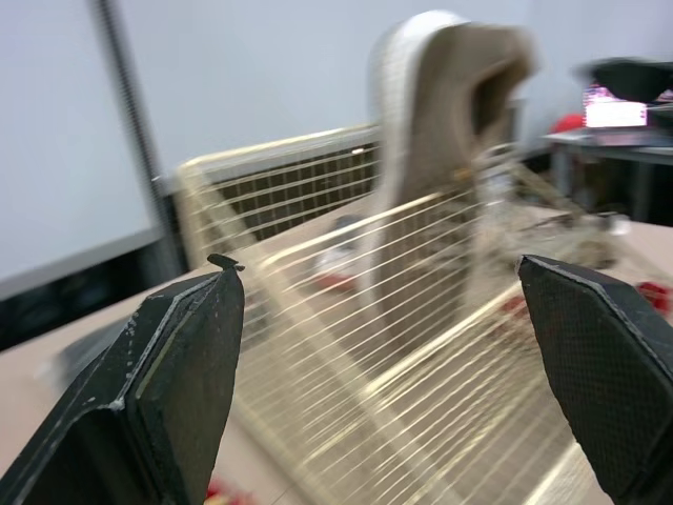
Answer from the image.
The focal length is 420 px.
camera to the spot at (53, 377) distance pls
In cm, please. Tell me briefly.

The spot at (53, 377) sits 41 cm from the camera.

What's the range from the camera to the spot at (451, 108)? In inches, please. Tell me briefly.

The spot at (451, 108) sits 11 in from the camera.

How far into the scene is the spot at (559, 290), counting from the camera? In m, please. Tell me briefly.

The camera is separated from the spot at (559, 290) by 0.08 m.

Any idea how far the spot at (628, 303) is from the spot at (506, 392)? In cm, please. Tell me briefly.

The distance separating the spot at (628, 303) and the spot at (506, 392) is roughly 31 cm.

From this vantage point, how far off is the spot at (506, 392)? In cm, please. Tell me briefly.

In camera coordinates, the spot at (506, 392) has a depth of 35 cm.

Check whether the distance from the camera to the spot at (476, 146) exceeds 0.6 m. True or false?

false

